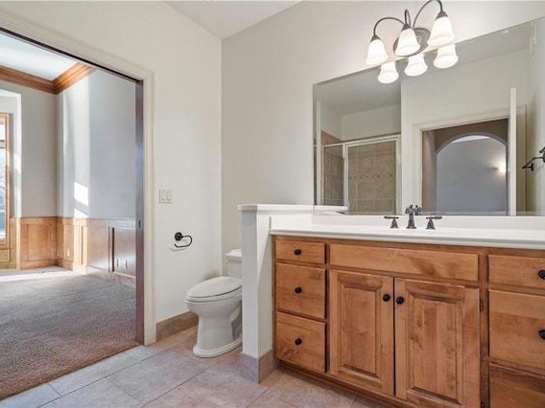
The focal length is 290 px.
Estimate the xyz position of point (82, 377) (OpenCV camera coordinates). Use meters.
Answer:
(-1.11, 1.02, 1.70)

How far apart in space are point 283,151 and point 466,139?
50.0 inches

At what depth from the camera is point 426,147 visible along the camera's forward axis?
1.83 m

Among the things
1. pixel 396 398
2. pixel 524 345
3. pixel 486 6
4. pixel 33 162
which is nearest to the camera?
pixel 524 345

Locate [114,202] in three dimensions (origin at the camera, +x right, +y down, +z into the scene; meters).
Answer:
(-1.98, -0.02, 3.65)

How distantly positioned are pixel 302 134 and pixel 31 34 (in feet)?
5.74

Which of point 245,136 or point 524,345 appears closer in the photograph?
point 524,345

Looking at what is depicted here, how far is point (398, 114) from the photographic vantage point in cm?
193

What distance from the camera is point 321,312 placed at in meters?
1.52

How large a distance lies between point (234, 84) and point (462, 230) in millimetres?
2196

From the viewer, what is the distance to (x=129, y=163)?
135 inches

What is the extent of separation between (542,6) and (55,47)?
272 cm

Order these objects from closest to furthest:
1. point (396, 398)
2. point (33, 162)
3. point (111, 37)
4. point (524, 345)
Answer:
point (524, 345), point (396, 398), point (111, 37), point (33, 162)

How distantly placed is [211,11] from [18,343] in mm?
2950

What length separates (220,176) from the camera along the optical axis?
2.76 meters

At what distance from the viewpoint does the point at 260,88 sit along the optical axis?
8.22ft

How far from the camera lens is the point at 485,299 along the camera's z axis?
1107 mm

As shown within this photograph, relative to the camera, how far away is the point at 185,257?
7.94ft

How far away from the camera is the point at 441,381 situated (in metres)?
1.19

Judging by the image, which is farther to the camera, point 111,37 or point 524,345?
point 111,37

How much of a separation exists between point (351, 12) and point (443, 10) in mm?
597

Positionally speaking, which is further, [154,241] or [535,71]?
[154,241]

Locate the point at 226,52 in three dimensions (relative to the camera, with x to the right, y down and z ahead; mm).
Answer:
(-432, -1451, 2746)
